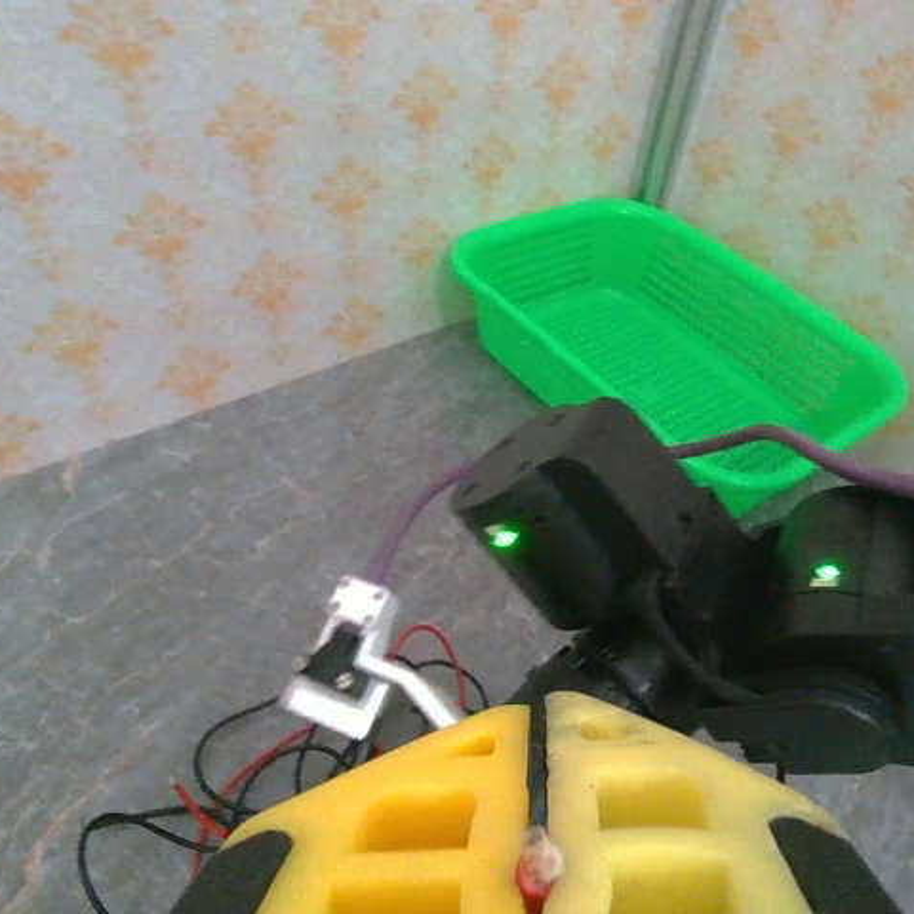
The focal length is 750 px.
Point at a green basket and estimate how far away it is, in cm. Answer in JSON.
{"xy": [608, 296], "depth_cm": 81.7}
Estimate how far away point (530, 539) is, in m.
0.239
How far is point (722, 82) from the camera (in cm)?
70.8
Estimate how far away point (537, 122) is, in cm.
66.9
